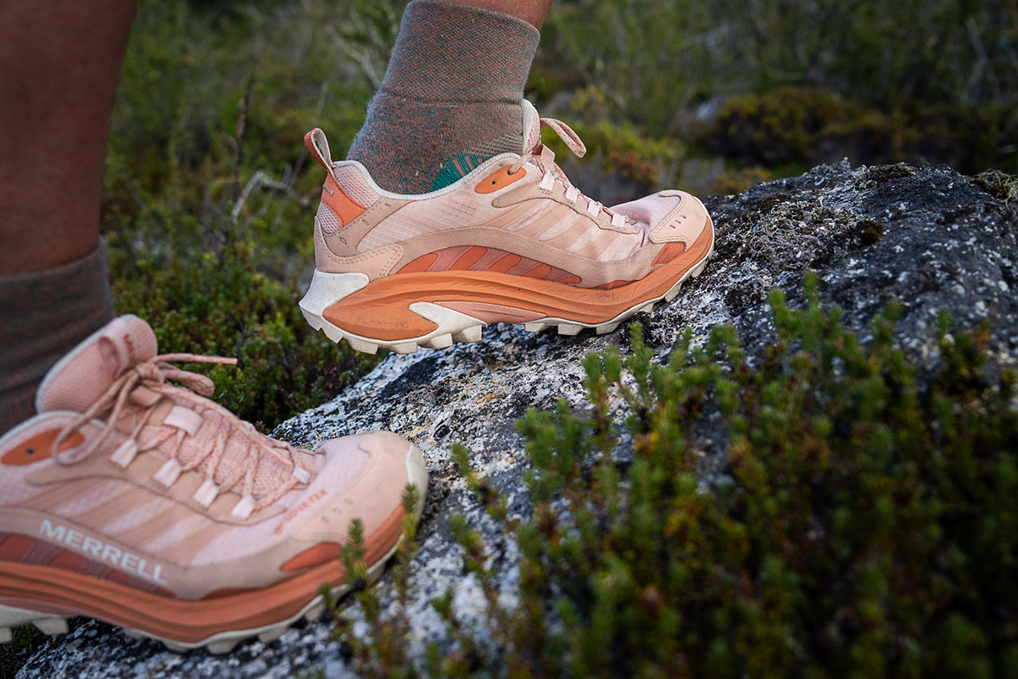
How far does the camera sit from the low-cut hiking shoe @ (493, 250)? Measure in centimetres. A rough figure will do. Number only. 50
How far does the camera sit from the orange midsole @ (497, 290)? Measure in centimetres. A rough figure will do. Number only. 50
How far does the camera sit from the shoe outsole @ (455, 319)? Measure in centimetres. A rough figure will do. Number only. 50
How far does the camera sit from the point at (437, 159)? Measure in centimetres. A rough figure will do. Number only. 47
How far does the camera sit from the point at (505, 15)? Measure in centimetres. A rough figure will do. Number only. 46
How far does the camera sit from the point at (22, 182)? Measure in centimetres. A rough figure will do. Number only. 33
